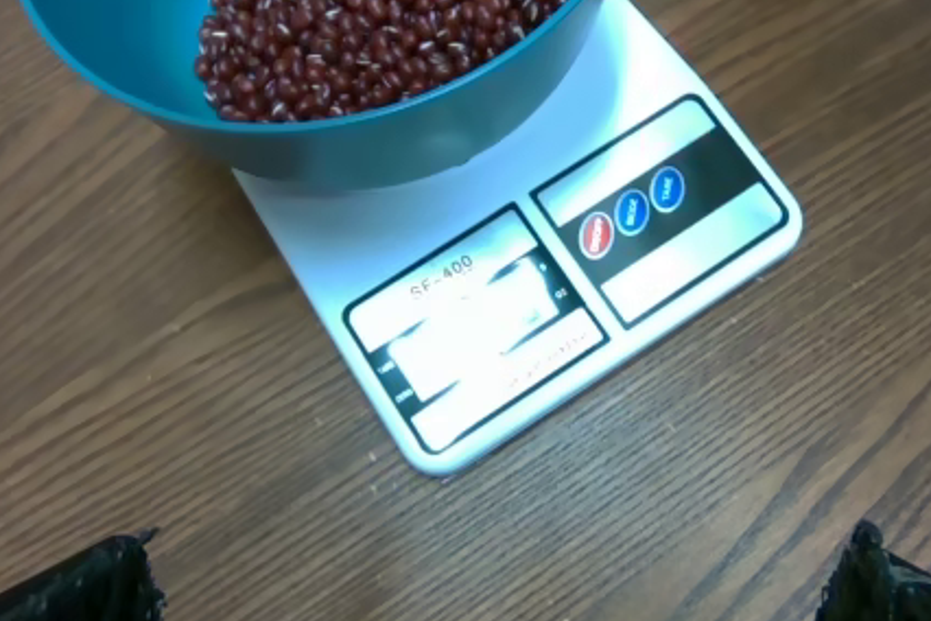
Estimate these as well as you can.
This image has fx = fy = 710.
Q1. State the gripper-frame displacement from the fingertips to the beans at 383,14. (in centimeters)
A1. Left 3.7 cm, up 6.3 cm, forward 17.2 cm

Q2. Tool tip moves 6 cm along its heading. Still short of the bowl at 357,130 afterwards? Return a boolean.
A2. True

Q3. how far forward along the gripper's axis is the scale at 571,291 relative to the finger tips
(in centimeters)
A3. 14.0 cm

Q4. How far apart sideways are the gripper tips and the bowl at 357,130, and in what direction? (in centimeters)
A4. Left 3.2 cm

Q5. Are you pointing at the scale at 571,291 closely enough that the miss is under 1 cm? Return a boolean.
A5. False

